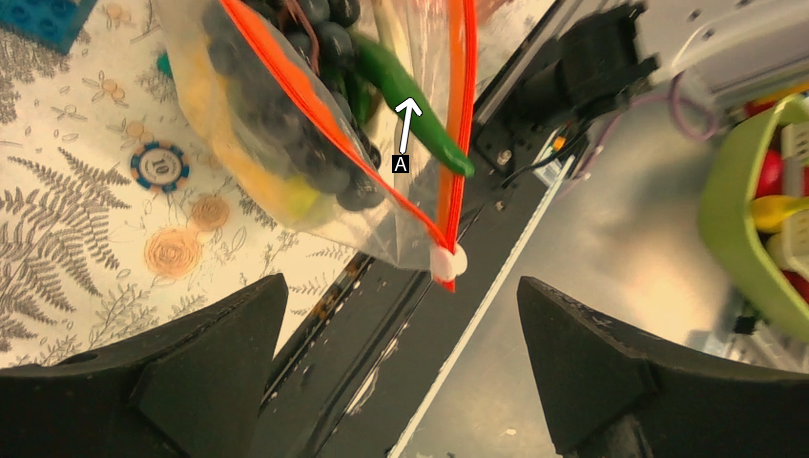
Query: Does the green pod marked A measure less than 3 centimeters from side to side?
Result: Yes.
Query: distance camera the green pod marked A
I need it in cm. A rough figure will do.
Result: 17
